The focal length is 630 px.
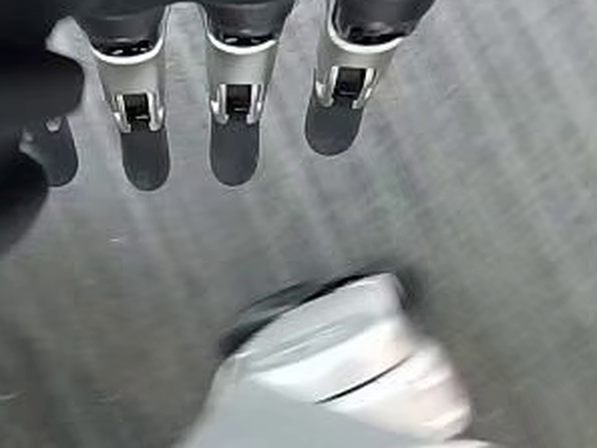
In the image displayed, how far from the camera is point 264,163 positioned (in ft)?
2.064

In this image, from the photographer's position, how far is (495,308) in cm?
64.0

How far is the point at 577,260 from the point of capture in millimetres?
640

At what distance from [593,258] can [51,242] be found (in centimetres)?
52.1

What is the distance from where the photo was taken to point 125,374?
638 mm

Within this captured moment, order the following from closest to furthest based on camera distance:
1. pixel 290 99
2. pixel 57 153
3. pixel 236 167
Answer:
pixel 57 153 < pixel 236 167 < pixel 290 99

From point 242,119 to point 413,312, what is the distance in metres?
0.476

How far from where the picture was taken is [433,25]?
0.628m

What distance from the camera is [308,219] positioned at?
24.86 inches

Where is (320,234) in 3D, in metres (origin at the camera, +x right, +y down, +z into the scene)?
(0.020, 0.011, 0.632)

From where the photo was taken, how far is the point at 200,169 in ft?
2.061

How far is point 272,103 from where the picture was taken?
0.627m

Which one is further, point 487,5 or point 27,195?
point 487,5

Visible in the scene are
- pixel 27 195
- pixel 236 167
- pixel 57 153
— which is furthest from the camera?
pixel 236 167

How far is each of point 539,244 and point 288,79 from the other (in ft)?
0.911

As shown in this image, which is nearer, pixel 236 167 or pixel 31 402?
pixel 236 167

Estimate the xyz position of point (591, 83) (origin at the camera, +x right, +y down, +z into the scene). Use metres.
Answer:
(0.253, -0.123, 0.634)

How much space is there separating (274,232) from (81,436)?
0.304 meters

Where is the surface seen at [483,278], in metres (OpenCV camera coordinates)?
(0.169, 0.053, 0.638)

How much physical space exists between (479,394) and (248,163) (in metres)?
0.504

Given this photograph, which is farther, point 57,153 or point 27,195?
point 57,153

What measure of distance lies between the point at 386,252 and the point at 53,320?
34.9 centimetres

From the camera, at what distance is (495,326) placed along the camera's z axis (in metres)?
0.640
